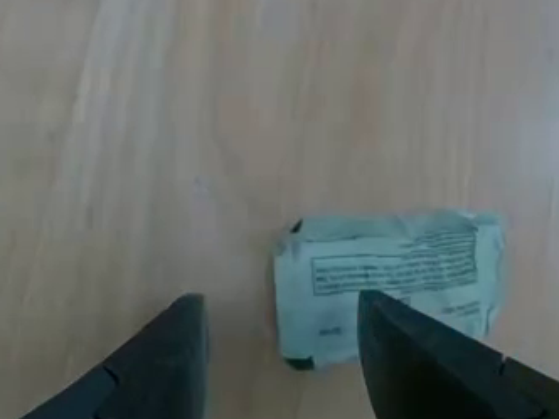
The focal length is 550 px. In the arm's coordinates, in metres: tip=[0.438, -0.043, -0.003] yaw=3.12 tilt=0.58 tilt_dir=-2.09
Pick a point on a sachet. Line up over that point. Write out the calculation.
Sachet: at (391, 283)
Spot straight below the gripper: (277, 309)
Error right in the picture ~ 0.023 m
Error up in the picture ~ 0.005 m
Picture right, in the arm's axes = (cos(yaw), sin(yaw)) = (cos(3.12), sin(3.12)) = (-1.000, 0.022)
Picture up, in the arm's axes = (-sin(yaw), cos(yaw)) = (-0.022, -1.000)
Move = error right * picture right + error up * picture up = 0.023 * (-1.000, 0.022) + 0.005 * (-0.022, -1.000) = (-0.023, -0.004) m
Goal = tip + move = (0.438, -0.043) + (-0.023, -0.004) = (0.415, -0.047) m
Distance to move = sqrt((-0.023)**2 + (-0.004)**2) = 0.023 m
Lined up before moving (within 0.02 m)? 0.023 >= 0.02, so no
